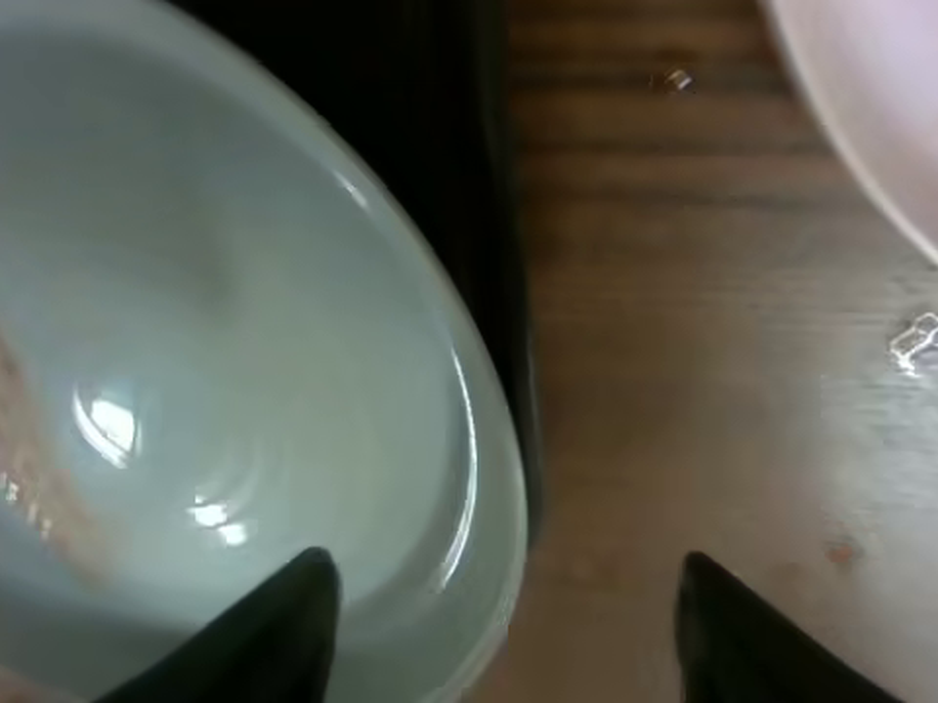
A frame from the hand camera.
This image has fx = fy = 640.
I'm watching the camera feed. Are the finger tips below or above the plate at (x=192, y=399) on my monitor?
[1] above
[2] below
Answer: 2
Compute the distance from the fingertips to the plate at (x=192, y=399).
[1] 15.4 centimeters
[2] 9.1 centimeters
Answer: 2
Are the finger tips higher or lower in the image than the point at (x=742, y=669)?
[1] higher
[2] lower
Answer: 1
